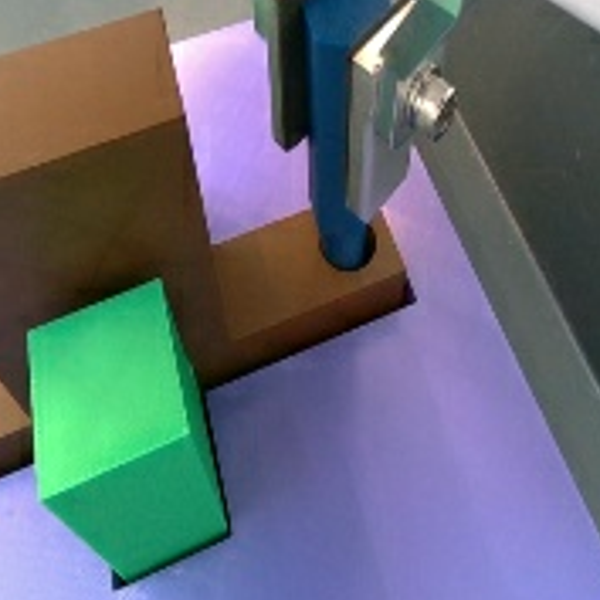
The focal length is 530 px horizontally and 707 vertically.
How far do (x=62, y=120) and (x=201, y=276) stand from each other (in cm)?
4.5

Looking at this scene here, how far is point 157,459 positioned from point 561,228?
0.198 metres

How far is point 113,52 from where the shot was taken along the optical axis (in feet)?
0.364

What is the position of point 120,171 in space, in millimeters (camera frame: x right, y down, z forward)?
(-36, -20, 106)

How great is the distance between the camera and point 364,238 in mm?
169

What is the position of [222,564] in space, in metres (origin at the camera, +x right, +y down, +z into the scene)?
(-0.022, 0.055, 0.150)

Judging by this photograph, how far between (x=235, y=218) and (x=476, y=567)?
0.118 meters

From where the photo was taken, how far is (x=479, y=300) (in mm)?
180

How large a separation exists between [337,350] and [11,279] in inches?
3.81

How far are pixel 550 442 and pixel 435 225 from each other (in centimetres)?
6.8

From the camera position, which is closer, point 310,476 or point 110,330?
point 110,330

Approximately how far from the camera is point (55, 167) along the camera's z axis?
101mm

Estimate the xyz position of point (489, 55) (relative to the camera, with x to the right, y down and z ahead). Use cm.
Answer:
(9.8, -9.4, 26.4)

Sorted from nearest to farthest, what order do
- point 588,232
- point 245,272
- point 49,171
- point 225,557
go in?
1. point 49,171
2. point 225,557
3. point 245,272
4. point 588,232

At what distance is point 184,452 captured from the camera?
11.6 centimetres

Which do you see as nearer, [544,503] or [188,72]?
[544,503]

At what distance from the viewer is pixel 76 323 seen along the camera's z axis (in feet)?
0.398

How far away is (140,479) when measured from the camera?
0.381ft

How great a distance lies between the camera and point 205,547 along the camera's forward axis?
15.7 cm

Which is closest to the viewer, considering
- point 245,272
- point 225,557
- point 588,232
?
point 225,557

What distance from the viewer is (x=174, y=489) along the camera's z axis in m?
0.126

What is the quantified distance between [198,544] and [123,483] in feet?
0.156
